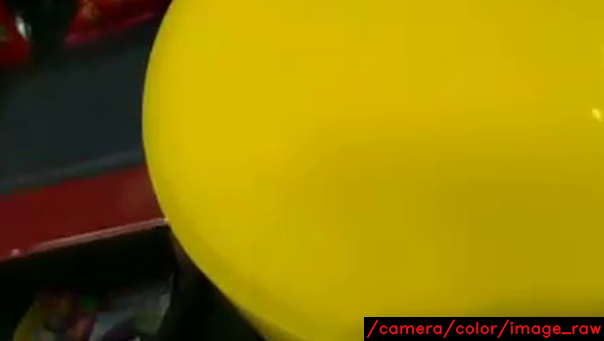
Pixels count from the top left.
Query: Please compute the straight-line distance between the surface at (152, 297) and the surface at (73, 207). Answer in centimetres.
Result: It's about 43.8 cm.
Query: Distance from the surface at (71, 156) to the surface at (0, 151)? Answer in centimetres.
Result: About 6.4 cm, straight-line.
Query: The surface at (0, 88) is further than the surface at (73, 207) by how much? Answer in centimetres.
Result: Approximately 11.4 cm.
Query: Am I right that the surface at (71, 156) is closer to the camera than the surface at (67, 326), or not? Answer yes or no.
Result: Yes
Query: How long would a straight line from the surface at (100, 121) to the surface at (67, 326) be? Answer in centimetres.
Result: Looks like 46.4 cm.
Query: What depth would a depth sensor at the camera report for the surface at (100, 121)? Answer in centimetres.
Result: Roughly 42.3 cm from the viewpoint.
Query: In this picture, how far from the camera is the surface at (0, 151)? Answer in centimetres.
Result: Looks like 42.5 cm.
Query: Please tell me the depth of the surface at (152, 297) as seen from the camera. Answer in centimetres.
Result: About 79.6 cm.
